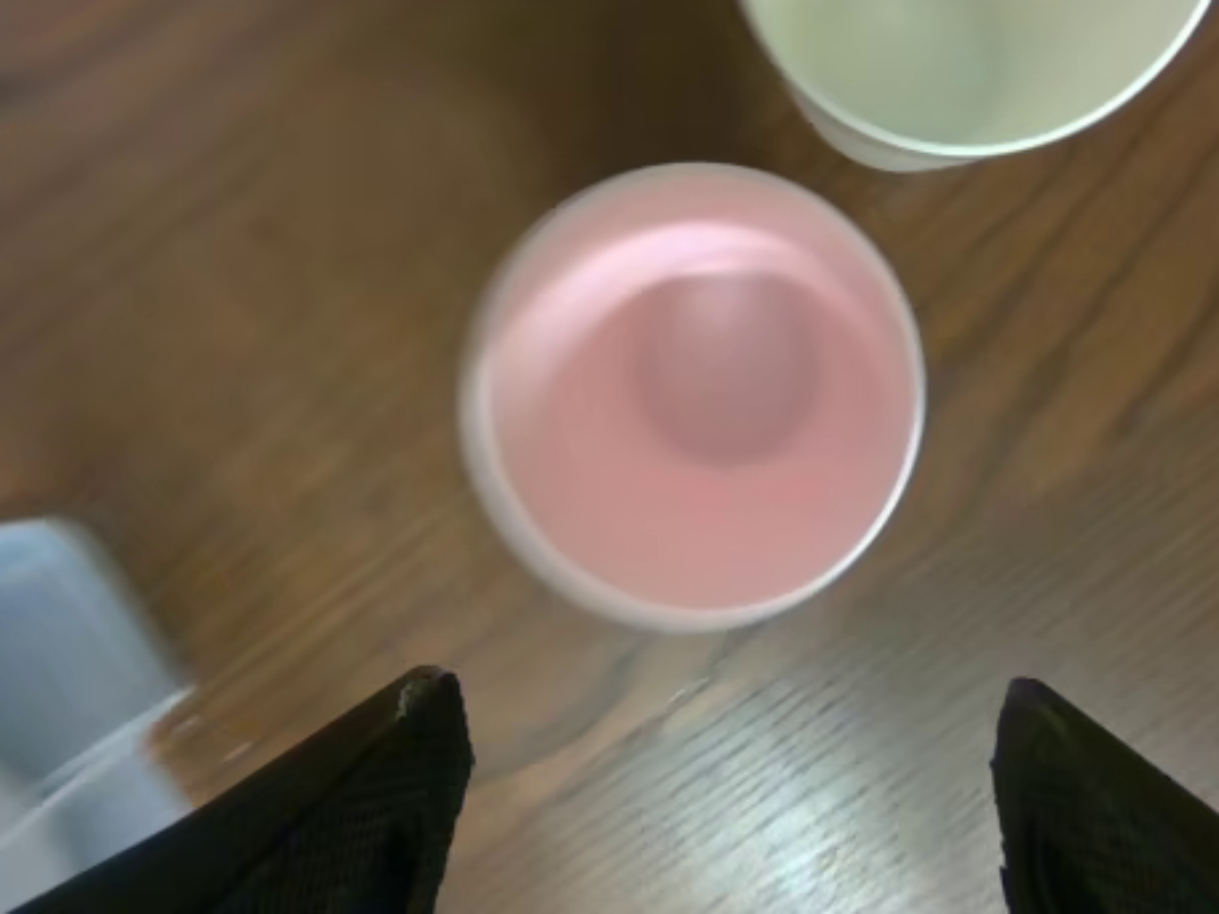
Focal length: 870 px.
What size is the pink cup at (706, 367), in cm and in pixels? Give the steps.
Actual size ≈ 7.9 cm
Endpoints: (588, 604), (796, 188)
Size in the image = √((796 - 588)² + (604 - 188)²) = 465 px
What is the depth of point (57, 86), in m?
0.231
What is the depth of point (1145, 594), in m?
0.226
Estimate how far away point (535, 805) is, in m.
0.247
